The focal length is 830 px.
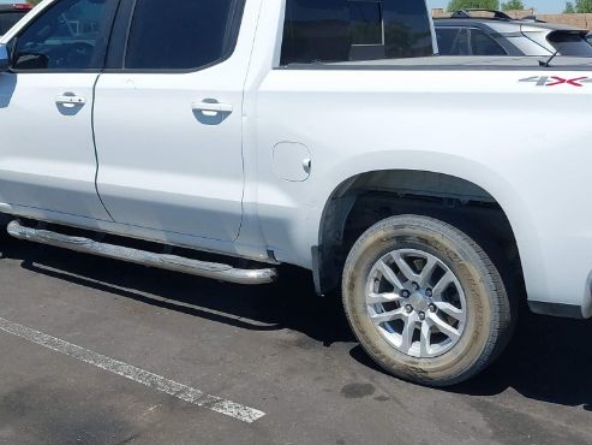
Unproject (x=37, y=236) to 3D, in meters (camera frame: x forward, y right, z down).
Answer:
(5.64, -1.75, 0.09)

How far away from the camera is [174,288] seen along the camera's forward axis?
5.80m

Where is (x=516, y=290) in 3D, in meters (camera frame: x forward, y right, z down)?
(3.96, 1.06, 0.32)

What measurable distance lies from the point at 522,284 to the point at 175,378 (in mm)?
1827

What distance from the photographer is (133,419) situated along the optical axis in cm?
388

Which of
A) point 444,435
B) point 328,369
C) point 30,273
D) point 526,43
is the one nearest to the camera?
point 444,435

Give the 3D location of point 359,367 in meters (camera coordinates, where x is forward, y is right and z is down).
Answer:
(4.46, 0.34, 0.78)

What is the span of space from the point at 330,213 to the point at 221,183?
2.27ft

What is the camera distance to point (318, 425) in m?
3.81

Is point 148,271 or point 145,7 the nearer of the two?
point 145,7

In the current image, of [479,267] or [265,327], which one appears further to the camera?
[265,327]

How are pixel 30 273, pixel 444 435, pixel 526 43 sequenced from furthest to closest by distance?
pixel 526 43 → pixel 30 273 → pixel 444 435

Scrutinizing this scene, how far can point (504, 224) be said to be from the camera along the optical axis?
13.1 feet

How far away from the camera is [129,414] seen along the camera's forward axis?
3.93m

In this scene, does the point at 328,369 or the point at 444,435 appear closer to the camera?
the point at 444,435

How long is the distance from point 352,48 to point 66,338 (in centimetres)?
244

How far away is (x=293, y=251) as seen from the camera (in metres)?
4.47

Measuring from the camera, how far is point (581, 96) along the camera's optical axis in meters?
3.37

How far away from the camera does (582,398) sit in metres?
4.09

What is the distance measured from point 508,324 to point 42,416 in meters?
2.23

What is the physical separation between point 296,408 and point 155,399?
69 centimetres

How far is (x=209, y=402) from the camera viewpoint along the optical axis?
159 inches

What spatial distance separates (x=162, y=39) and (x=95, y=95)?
57 centimetres
